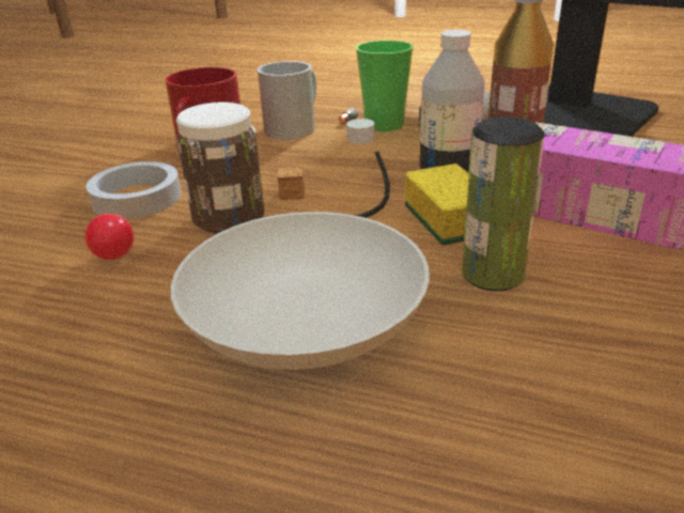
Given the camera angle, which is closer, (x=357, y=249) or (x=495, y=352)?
(x=495, y=352)

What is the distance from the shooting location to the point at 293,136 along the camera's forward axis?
32.57 inches

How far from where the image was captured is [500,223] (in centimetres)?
47.4

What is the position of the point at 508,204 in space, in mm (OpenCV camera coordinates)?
(125, -39, 465)

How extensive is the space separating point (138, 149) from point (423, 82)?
0.399 metres

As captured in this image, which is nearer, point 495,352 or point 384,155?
point 495,352

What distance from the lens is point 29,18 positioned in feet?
5.574

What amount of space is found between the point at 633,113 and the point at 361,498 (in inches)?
27.73

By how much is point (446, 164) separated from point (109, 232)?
34.8cm

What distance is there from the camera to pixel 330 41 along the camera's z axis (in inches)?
52.15

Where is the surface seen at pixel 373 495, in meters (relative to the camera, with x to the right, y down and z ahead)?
(0.018, 0.134, 0.347)

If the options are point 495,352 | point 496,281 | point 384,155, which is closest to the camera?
point 495,352

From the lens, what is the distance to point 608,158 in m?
0.557

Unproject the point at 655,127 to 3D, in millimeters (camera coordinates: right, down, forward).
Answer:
(415, -170, 816)

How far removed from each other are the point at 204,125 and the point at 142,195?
0.133 m

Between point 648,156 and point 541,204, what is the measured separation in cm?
10.3

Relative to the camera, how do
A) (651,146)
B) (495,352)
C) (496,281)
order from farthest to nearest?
(651,146) > (496,281) > (495,352)

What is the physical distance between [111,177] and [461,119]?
1.288 feet

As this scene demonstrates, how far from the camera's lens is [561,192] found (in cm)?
59.1

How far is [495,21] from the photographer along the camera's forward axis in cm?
143.1

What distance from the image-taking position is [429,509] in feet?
1.109

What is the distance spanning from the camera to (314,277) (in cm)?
53.0

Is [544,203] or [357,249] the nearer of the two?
[357,249]
